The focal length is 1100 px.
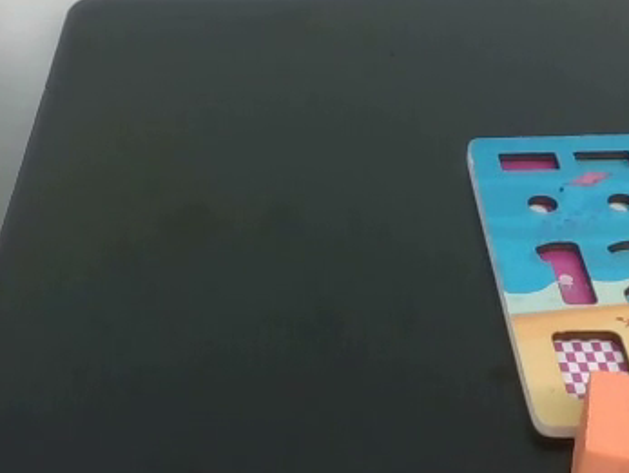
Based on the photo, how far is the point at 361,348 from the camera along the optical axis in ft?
1.332

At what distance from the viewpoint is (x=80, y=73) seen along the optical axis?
1.873ft

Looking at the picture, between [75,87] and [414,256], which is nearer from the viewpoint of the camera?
[414,256]

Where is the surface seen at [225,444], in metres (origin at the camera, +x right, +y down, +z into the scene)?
(-0.030, 0.070, 0.366)

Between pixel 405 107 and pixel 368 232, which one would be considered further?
pixel 405 107

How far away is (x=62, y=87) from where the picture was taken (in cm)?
55.9

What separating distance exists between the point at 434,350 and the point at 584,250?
0.287 feet

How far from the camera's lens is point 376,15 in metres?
0.628

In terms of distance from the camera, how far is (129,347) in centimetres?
40.3

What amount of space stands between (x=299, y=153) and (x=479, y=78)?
0.374 feet

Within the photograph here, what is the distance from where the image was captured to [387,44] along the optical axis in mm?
600

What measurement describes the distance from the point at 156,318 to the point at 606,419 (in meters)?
0.169

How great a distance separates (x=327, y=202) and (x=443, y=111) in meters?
0.097

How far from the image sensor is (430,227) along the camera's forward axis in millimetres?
467

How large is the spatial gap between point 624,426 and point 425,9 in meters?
0.350

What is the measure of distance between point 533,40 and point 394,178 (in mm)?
155

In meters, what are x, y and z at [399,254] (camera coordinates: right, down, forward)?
(0.035, 0.007, 0.452)

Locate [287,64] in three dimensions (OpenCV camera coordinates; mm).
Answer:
(-14, -90, 582)

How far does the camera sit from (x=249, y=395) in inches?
15.13

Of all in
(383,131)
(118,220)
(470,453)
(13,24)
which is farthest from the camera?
(13,24)

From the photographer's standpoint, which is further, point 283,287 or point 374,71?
point 374,71

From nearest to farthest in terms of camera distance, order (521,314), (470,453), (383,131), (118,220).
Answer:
(470,453), (521,314), (118,220), (383,131)

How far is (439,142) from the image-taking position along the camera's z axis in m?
0.522
